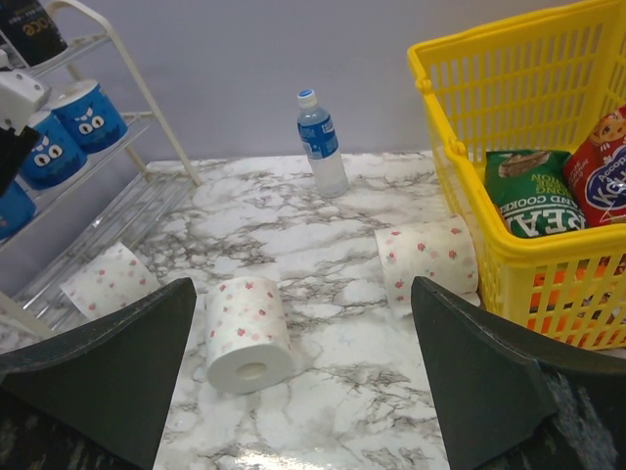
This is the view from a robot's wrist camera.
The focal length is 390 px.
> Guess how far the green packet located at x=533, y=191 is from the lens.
53.0 cm
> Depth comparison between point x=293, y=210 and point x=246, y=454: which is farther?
point x=293, y=210
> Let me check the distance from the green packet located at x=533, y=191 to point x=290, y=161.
53.7 cm
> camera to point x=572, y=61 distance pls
59.0 cm
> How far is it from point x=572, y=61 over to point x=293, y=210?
52.7 cm
